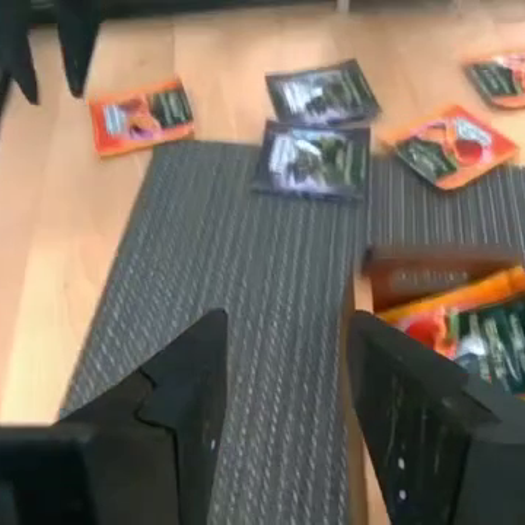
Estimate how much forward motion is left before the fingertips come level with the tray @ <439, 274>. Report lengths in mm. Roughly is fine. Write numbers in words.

one hundred three millimetres

